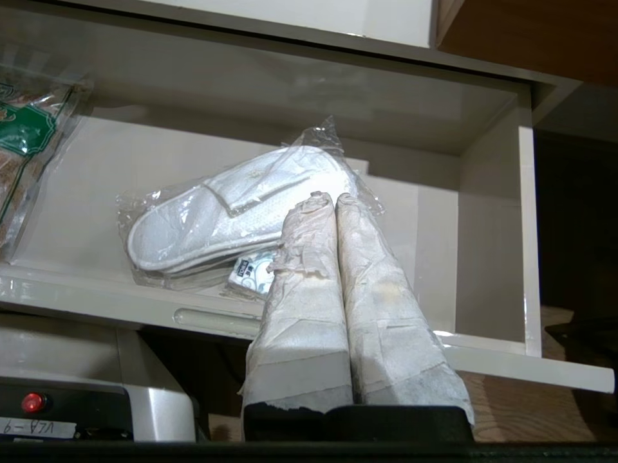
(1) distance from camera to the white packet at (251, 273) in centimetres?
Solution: 46.7 cm
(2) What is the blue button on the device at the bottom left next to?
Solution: The button is actually red, and it's next to a white label with dark writing.
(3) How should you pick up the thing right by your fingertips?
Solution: Grip it gently, without tearing the plastic
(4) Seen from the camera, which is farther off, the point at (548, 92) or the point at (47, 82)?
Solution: the point at (47, 82)
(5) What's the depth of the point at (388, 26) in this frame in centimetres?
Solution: 38.7 cm
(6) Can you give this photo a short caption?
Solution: Gripper reaching into an open drawer
